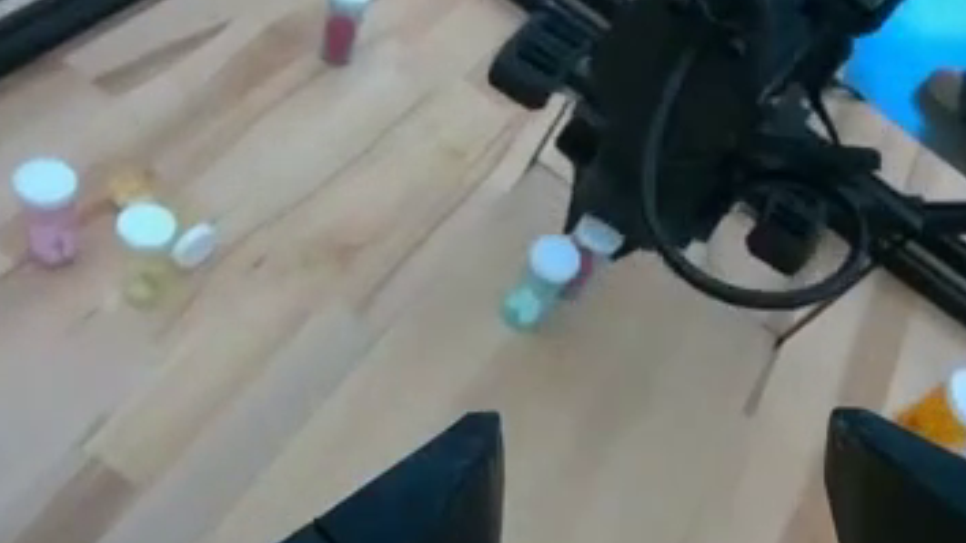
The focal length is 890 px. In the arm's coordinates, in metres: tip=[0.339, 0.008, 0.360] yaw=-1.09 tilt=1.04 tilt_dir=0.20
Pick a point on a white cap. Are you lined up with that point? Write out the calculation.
White cap: pixel (45, 181)
Spot straight below the gripper: below the picture
Error right in the picture ≈ -0.158 m
Error up in the picture ≈ 0.244 m
Picture right, in the arm's axes = (cos(yaw), sin(yaw)) = (cos(-1.09), sin(-1.09)) = (0.462, -0.887)
Picture up, in the arm's axes = (-sin(yaw), cos(yaw)) = (0.887, 0.462)
Move = error right · picture right + error up · picture up = -0.158 · (0.462, -0.887) + 0.244 · (0.887, 0.462) = (0.143, 0.253) m
New position = tip + move = (0.339, 0.008) + (0.143, 0.253) = (0.482, 0.261) m
Length of the move = √(0.143² + 0.253²) = 0.291 m
Lined up (within 0.02 m)? 0.291 ≥ 0.02, so no
